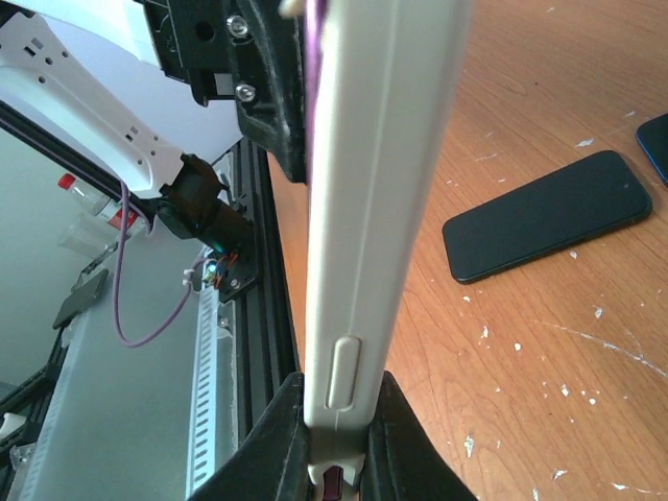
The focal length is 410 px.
Left or right: where is the phone near <592, 197> relative to the jaws? Use a full sentence.
Relative to my fingers, the phone near <592, 197> is on my right.

Tell me how much farther the gripper must advance to line up with the phone near <592, 197>. Use a full sentence.
Looking down the gripper's axis, the fingertips are behind the phone near <592, 197> by 21.7 centimetres.

